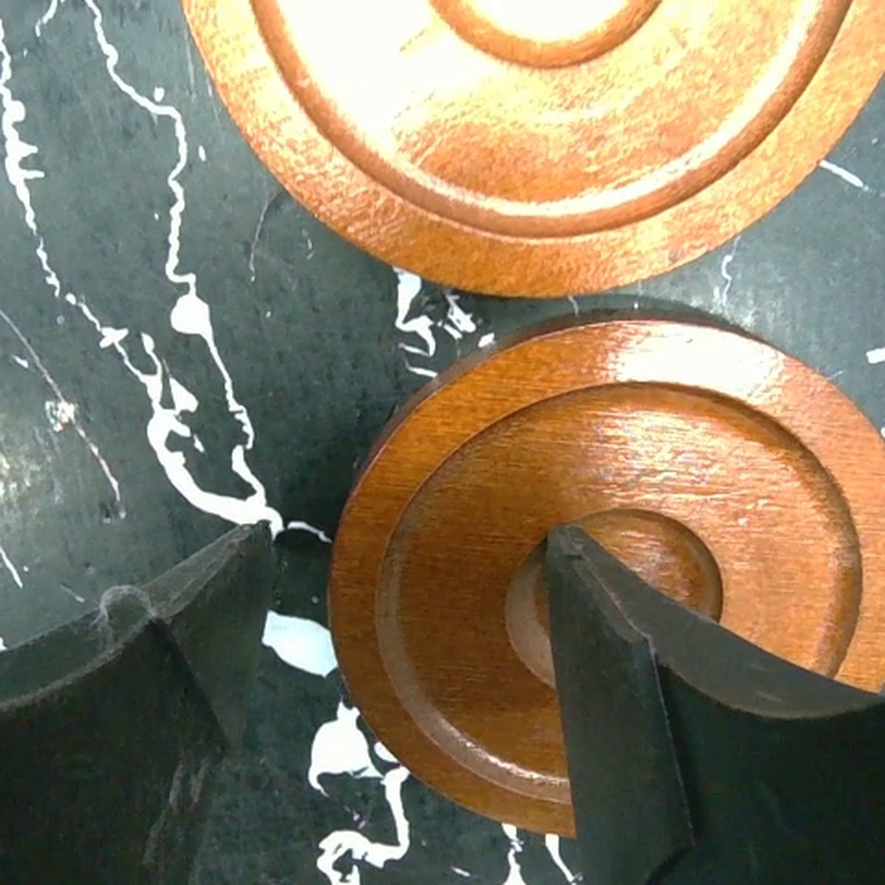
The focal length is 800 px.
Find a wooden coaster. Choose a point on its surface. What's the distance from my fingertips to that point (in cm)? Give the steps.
Where the fingertips would meet: pixel (401, 545), depth: about 14.9 cm
Wooden coaster: pixel (640, 428), depth: about 14.0 cm
Ahead = object depth - fingertip depth = 14.0 - 14.9 = -0.9 cm
Right of the fingertips: about 4.2 cm
Down from the fingertips: about -2.1 cm
Straight-line distance = sqrt(ahead^2 + right^2 + down^2) = sqrt((-0.9)^2 + 4.2^2 + (-2.1)^2) = 4.8 cm
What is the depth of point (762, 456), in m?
0.141
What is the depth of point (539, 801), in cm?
16.3
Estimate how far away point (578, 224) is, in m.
0.128
